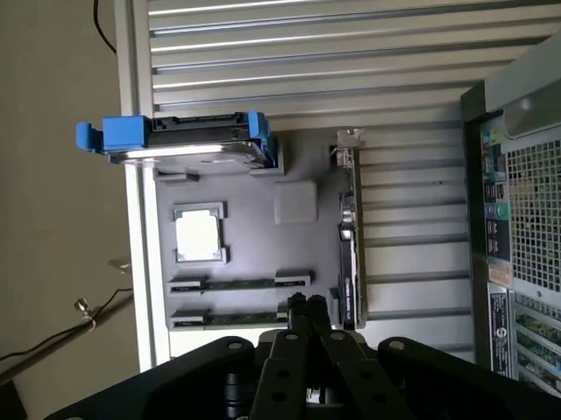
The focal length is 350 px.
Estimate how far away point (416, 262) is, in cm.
36.2
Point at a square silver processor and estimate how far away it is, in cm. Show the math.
Position in the image: (197, 220)
Endpoints: (198, 203), (201, 261)
Apparent span = √((201 - 198)² + (261 - 203)²) = 58 px
Physical span ≈ 5.9 cm
Distance = focal length × physical span / apparent span = 350 × 5.9 / 58 = 35.6 cm
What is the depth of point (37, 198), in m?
1.268
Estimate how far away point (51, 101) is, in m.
1.260
